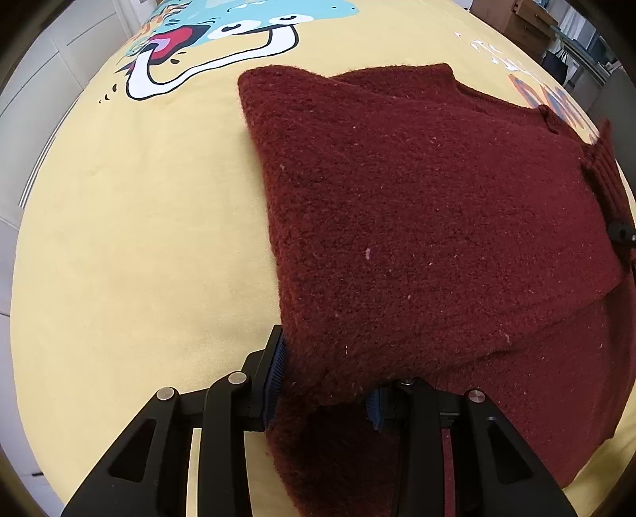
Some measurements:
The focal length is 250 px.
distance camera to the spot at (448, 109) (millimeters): 126
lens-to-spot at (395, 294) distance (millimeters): 96
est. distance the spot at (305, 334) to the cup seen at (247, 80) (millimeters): not in frame
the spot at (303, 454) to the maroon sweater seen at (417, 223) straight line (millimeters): 120
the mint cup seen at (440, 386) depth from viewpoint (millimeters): no mint cup visible
